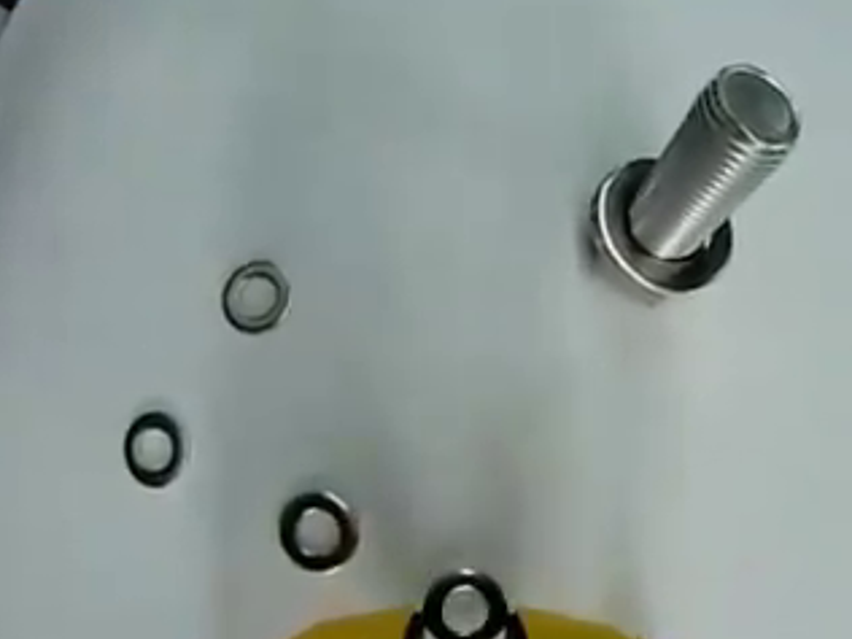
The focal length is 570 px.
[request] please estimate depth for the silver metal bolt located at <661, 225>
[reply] around 11.5 cm
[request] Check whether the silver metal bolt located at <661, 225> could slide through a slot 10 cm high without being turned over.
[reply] yes
